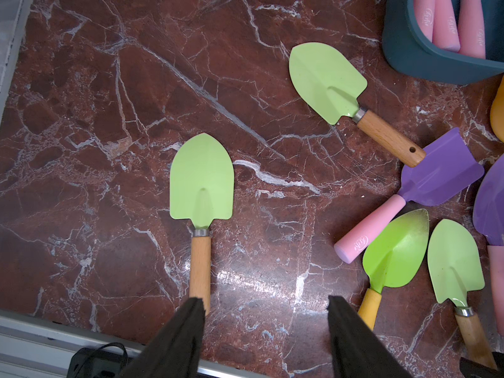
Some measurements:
> If the purple shovel seen at (500,206) is struck on the side facing away from the green shovel seen at (329,84), which way does it get knocked from the camera's view, right or left?
left
> If a cursor that belongs on the purple shovel seen at (500,206) sat on the green shovel seen at (329,84) instead, which way would it be off, right or left?
left
> Scanning this photo from top to bottom, which do you reach first, the purple shovel seen at (500,206) or the green shovel seen at (329,84)?
the green shovel
